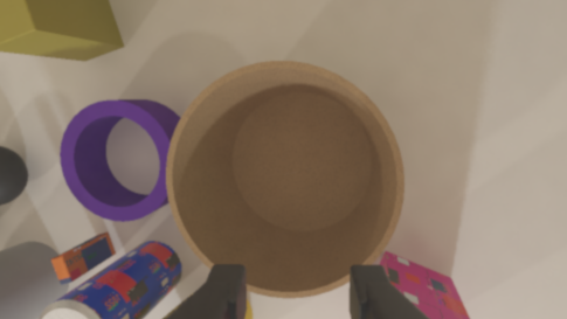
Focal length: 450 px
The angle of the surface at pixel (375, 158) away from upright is 16°.
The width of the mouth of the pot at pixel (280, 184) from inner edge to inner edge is 6.0 in.
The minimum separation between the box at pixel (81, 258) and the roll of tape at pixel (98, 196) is 1.4 in.
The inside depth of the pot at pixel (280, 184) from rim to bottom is 3.7 in.
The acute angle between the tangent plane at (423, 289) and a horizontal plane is 90°.
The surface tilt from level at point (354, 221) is 76°.
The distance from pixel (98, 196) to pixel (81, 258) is 2.2 in.
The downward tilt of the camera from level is 77°.
